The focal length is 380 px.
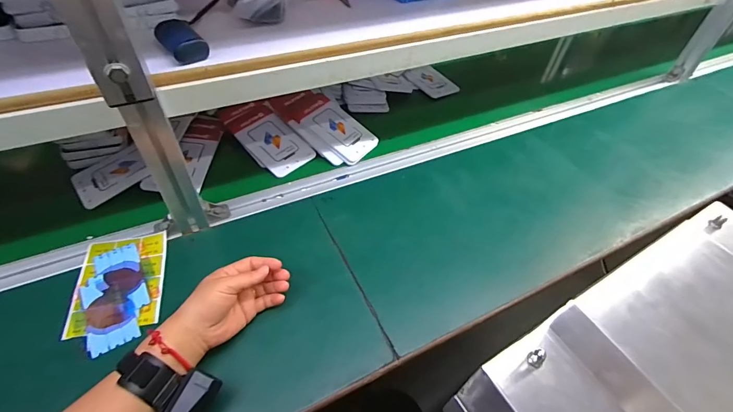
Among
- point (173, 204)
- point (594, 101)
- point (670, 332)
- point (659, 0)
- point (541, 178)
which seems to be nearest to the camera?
point (670, 332)

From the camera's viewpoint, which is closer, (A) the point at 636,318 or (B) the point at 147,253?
(A) the point at 636,318

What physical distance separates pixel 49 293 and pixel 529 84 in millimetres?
1376

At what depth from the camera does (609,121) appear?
875mm

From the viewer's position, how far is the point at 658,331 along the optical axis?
0.41 metres

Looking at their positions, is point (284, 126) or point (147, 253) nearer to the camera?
point (147, 253)

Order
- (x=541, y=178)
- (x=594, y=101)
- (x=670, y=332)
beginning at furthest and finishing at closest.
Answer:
(x=594, y=101)
(x=541, y=178)
(x=670, y=332)

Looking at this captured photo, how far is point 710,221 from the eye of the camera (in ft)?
1.77

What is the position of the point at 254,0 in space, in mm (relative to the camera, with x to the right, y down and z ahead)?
(-139, -255, 467)

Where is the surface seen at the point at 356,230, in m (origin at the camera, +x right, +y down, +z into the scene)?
(-0.016, 0.038, 0.575)

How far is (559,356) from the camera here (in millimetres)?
408

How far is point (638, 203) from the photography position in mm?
659

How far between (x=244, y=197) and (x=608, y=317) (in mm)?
522

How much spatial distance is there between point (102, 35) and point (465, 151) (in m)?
0.58

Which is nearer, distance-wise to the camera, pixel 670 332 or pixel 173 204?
pixel 670 332

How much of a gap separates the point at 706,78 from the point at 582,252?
2.770 ft

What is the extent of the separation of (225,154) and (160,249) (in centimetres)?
21.9

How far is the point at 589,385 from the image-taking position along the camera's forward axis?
38.6 cm

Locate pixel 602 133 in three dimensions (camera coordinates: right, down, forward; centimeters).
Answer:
(52.3, -16.1, 83.2)

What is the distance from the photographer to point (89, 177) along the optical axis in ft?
1.93

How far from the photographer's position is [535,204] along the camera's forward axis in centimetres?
63.6

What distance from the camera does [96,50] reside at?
12.05 inches

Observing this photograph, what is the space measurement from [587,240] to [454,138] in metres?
0.29
